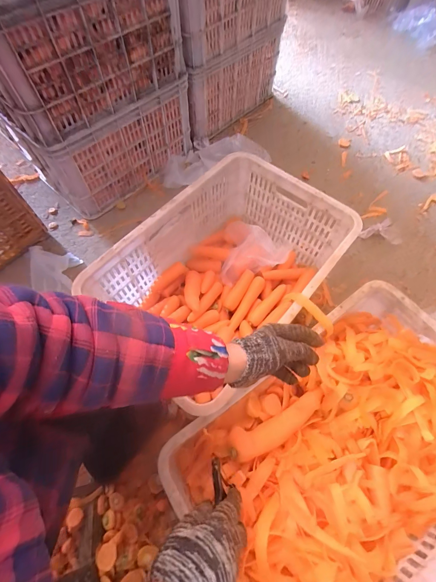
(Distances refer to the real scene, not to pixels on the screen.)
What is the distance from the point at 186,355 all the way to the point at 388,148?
1.253 meters

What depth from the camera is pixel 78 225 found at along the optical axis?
3.121 ft

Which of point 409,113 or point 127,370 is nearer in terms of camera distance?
point 127,370

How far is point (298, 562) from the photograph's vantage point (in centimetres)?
34.9

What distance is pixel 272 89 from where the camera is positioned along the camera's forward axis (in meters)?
1.263

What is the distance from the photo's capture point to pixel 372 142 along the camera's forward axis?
44.63 inches

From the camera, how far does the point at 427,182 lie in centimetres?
102.6

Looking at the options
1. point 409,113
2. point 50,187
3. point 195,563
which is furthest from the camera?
point 409,113

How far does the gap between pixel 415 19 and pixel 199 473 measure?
228.0cm

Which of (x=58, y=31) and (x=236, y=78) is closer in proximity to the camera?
(x=58, y=31)

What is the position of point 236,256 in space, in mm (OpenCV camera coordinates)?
(49, -93, 753)

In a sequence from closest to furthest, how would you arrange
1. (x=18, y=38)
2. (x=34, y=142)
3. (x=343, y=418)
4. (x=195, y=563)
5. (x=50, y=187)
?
(x=195, y=563), (x=343, y=418), (x=18, y=38), (x=34, y=142), (x=50, y=187)

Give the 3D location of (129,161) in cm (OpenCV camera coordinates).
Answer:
(-30.3, -44.0, 94.5)

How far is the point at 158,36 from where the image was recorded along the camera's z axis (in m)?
0.736

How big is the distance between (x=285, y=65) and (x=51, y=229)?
4.521 feet

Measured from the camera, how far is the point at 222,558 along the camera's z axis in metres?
0.272

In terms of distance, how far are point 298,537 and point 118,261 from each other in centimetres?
54.2

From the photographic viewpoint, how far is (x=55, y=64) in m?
0.611

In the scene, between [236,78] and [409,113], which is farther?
[409,113]

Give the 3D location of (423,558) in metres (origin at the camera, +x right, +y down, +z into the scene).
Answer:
(0.290, 0.378, 0.392)

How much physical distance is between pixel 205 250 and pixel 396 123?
3.609 ft

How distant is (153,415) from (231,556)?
1.329 ft

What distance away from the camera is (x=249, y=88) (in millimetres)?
1141
